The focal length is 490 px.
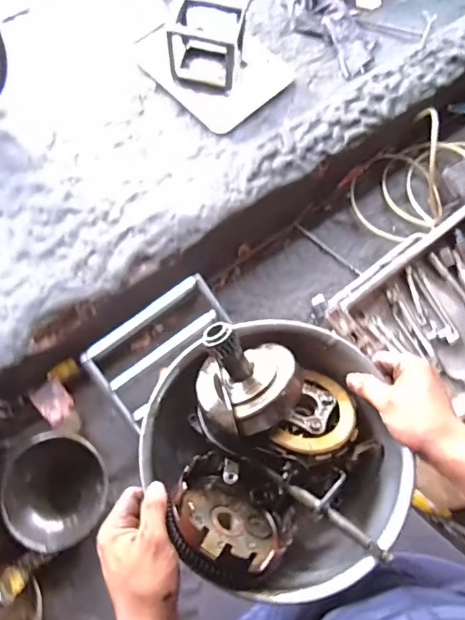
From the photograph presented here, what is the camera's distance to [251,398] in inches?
18.84

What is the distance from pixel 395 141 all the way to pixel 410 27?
14.96 inches

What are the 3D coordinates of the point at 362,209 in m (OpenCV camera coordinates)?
(0.452, -0.349, 1.710)

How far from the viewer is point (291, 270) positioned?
5.006 ft

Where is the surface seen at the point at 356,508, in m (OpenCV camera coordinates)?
(0.131, 0.210, 0.514)

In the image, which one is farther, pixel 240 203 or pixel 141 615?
pixel 240 203

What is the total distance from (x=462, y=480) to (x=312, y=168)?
4.071 feet

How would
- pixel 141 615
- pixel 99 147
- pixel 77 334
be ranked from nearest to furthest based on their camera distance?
pixel 141 615 → pixel 77 334 → pixel 99 147

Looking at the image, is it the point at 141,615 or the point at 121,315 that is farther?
the point at 121,315

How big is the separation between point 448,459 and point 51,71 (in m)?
1.733

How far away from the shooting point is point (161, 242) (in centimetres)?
142.9

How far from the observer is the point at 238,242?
1.609m

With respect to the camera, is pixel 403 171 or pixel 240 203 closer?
pixel 240 203

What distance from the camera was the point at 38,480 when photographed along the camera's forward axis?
4.302ft

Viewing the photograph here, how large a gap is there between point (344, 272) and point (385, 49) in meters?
0.766

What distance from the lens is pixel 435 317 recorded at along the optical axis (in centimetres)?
114.1

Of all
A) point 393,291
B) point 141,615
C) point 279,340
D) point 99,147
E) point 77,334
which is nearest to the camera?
point 141,615

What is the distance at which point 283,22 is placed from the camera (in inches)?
67.43

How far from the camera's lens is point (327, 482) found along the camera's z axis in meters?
0.501

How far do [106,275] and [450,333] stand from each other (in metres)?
0.917

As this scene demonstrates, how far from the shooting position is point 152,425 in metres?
0.493

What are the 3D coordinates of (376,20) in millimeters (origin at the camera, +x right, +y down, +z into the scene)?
(497, -1000, 1707)

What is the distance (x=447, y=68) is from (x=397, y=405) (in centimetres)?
156.6
